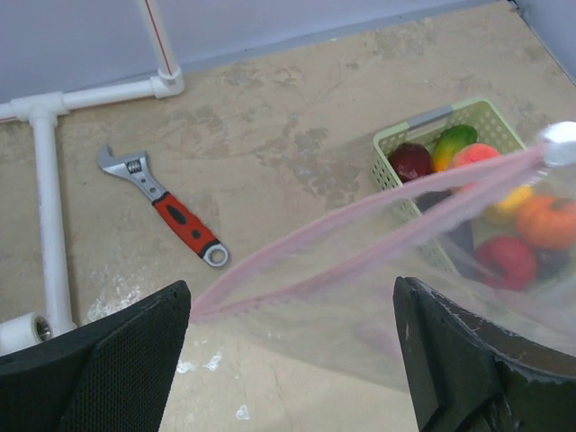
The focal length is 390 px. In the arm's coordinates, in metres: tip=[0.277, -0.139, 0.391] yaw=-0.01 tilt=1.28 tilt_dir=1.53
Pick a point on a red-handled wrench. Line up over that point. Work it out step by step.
Red-handled wrench: pixel (169, 205)
Going straight down, the gripper lands at: (278, 363)
Gap right in the image ≈ -0.160 m
Gap up in the image ≈ 0.204 m
Image right, in the arm's axes = (cos(yaw), sin(yaw)) = (cos(-0.01), sin(-0.01)) = (1.000, -0.010)
Image up, in the arm's axes = (-sin(yaw), cos(yaw)) = (0.010, 1.000)
Move = gap right × image right + gap up × image up = -0.160 × (1.000, -0.010) + 0.204 × (0.010, 1.000) = (-0.158, 0.206) m
Target = tip + move = (0.277, -0.139) + (-0.158, 0.206) = (0.119, 0.067) m
Distance to move = √((-0.158)² + 0.206²) = 0.260 m
Already lined up (within 0.02 m)? 0.260 ≥ 0.02, so no
